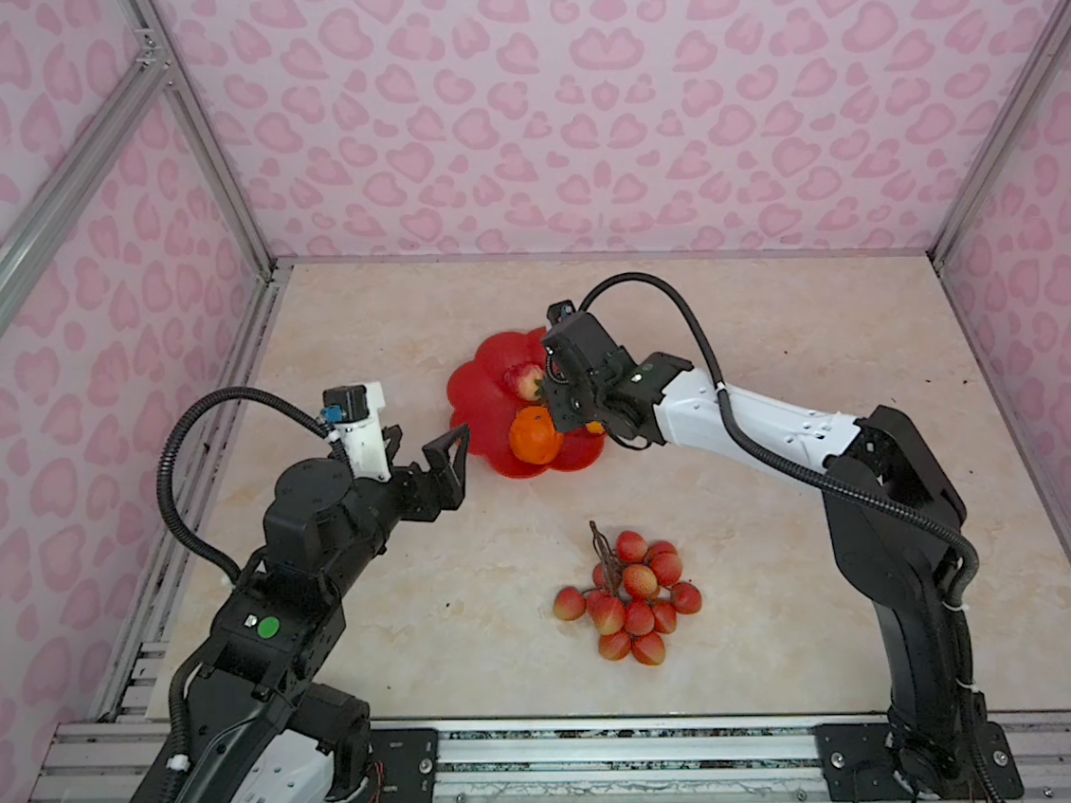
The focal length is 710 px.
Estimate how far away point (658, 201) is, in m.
1.185
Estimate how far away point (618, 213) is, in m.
1.208
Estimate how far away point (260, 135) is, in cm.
108.3
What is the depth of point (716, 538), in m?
0.915
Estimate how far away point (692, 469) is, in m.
0.977
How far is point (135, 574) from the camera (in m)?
0.922
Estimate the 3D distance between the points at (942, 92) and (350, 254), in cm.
98.6
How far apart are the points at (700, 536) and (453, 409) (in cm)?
37.4
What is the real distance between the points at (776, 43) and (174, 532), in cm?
91.4
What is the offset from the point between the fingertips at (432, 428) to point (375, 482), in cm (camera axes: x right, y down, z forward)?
-3.3, 3.3, -10.2
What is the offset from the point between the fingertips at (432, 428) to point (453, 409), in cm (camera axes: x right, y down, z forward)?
-1.7, 1.0, 24.3
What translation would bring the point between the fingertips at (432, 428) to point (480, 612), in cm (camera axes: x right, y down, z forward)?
3.7, 23.8, 10.6
